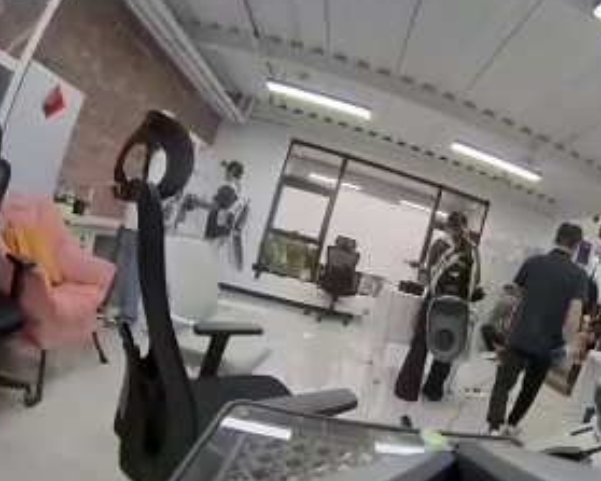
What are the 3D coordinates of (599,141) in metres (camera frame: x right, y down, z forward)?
(2.716, -1.116, 2.188)

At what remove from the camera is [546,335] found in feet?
5.105

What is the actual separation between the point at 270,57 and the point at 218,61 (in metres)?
0.979

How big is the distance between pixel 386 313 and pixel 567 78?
2.287m

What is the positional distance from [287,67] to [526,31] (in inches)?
95.72

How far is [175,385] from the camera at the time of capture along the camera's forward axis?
59.7cm

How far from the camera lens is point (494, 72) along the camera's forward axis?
2195 mm

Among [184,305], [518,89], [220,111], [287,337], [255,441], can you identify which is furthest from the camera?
[220,111]

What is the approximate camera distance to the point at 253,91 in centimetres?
435.0

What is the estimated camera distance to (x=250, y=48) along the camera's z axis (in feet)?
10.127

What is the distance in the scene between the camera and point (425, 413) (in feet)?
6.024

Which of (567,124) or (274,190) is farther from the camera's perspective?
(274,190)

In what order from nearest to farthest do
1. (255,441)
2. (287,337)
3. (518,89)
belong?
(255,441) < (518,89) < (287,337)

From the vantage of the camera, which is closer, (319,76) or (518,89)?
(518,89)

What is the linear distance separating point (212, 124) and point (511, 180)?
4.132 meters

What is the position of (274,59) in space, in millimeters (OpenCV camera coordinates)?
(-332, -1699, 3095)

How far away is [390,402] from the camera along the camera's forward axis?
1984mm

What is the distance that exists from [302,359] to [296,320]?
1.183 meters

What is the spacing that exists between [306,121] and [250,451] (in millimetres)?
4501

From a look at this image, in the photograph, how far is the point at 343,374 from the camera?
2.422m

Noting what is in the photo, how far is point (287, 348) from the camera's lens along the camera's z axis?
2.865m

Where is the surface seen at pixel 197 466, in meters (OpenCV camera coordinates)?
(-0.157, 0.282, 0.388)

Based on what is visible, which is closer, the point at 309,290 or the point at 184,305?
the point at 184,305
